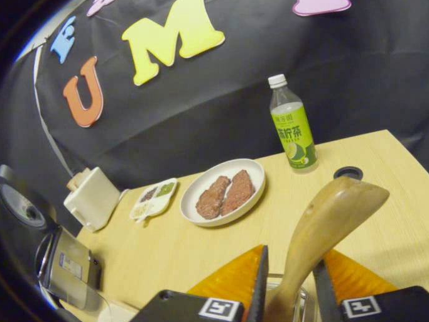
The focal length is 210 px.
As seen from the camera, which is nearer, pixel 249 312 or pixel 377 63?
pixel 249 312

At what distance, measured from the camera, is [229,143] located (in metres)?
0.651

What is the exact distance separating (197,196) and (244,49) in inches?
18.17

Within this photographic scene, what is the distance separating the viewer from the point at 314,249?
8.2 cm

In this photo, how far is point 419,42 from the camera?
0.813 feet

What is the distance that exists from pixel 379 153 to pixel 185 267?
17.03 inches

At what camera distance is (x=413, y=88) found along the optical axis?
341 millimetres

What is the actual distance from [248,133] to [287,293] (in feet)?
1.834

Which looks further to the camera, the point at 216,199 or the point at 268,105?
the point at 268,105

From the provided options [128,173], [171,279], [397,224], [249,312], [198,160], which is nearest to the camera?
[249,312]

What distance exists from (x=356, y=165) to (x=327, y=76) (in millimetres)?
323

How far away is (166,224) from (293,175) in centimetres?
31.6

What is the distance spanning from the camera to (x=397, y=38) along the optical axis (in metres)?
0.287

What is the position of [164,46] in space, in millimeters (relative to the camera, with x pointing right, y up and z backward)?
(-207, 425, -570)

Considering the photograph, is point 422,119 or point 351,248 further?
point 422,119

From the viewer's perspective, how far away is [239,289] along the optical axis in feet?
0.278

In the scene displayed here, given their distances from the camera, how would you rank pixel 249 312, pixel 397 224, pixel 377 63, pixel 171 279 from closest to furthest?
pixel 249 312, pixel 397 224, pixel 171 279, pixel 377 63

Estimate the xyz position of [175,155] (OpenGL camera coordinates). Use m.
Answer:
(-0.147, 0.022, -0.741)

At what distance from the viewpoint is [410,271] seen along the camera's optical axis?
10.3cm

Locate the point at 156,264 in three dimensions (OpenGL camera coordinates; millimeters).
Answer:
(-134, -223, -345)

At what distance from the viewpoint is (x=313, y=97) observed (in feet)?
1.619

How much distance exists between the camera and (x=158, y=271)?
326 mm

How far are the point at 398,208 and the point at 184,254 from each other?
1.186 feet
